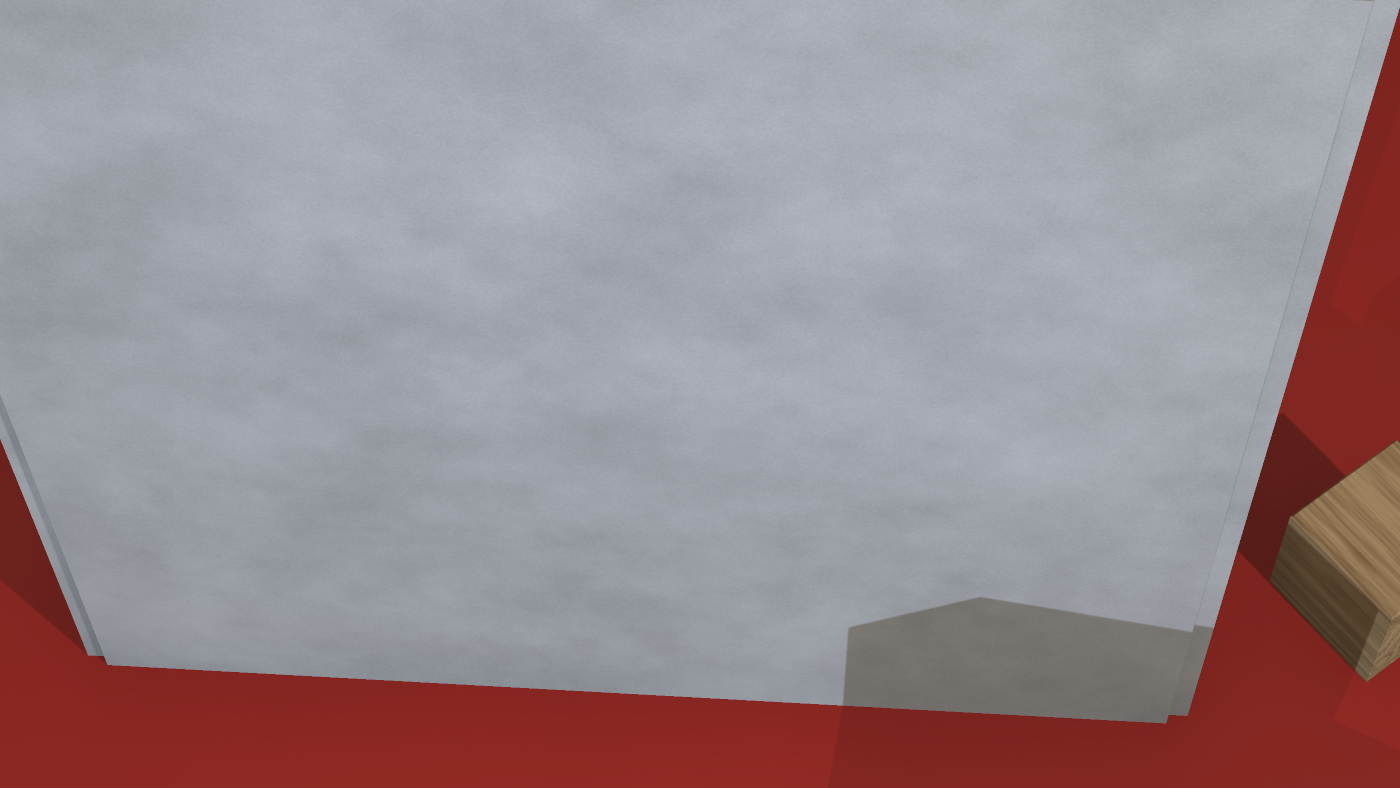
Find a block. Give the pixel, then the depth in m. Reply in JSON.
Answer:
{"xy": [1349, 564], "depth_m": 1.125}

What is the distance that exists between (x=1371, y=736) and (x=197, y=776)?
1.398 ft

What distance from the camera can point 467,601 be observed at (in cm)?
110.2

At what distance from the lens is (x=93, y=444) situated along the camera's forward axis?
1020 millimetres

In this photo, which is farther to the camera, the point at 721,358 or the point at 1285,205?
the point at 721,358

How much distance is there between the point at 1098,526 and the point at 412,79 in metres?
0.31

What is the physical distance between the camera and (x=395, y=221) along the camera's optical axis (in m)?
0.90

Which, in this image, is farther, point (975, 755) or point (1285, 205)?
point (975, 755)

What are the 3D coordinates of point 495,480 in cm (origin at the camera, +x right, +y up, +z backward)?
(-6.6, -2.8, -102.4)

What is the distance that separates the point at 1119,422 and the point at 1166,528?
7.0cm

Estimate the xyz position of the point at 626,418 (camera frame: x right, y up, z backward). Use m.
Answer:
(-0.023, -0.008, -0.983)

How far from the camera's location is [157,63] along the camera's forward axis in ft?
2.74

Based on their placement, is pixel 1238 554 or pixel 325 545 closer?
pixel 325 545

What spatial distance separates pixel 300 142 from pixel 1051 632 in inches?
14.14

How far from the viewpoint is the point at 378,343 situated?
954 mm

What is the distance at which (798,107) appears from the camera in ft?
2.74

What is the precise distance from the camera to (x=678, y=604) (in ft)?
3.59

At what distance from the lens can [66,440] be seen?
3.344 ft
